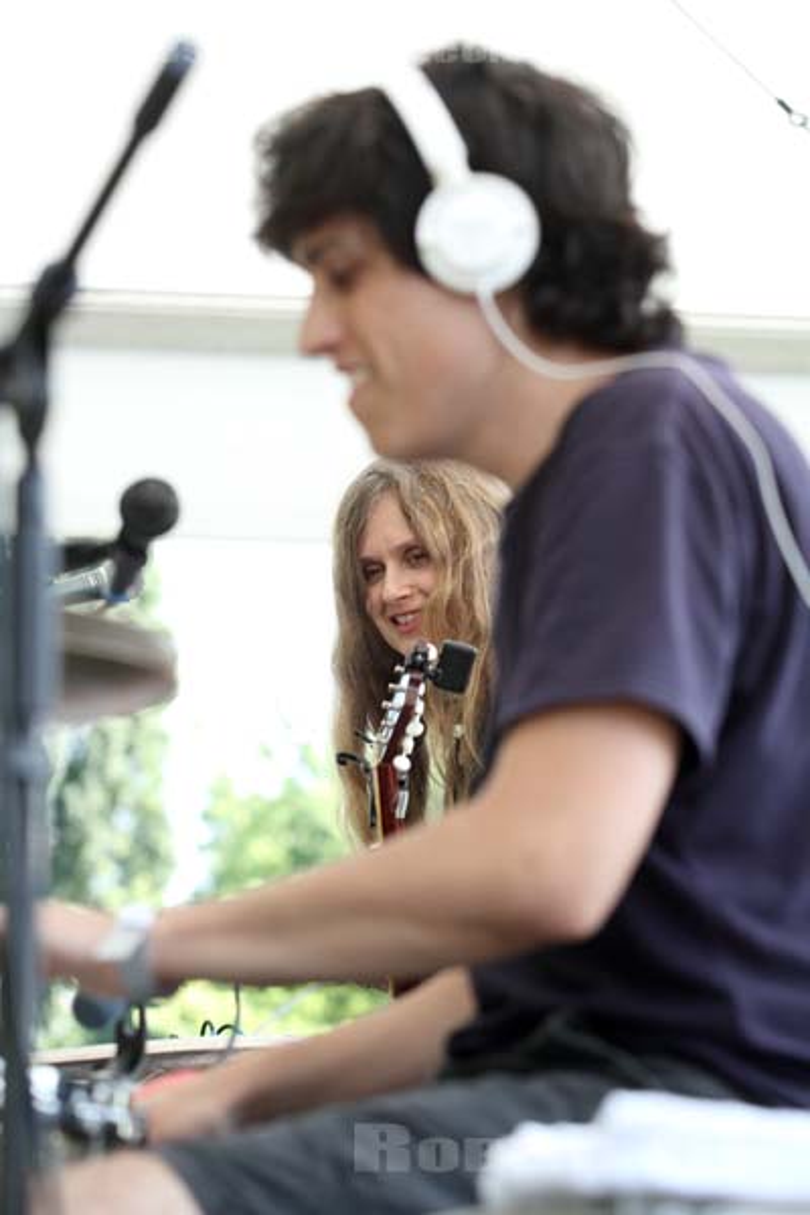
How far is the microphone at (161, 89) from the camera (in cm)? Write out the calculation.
Edges: (191, 42), (137, 136)
Actual size across the line of sight ≈ 5.0 cm
Apparent size = √((191 - 137)² + (136 - 42)²) = 108 px
Focal length ≈ 3760 px
Depth = focal length × actual size / apparent size = 3760 × 5.0 / 108 = 174.1 cm
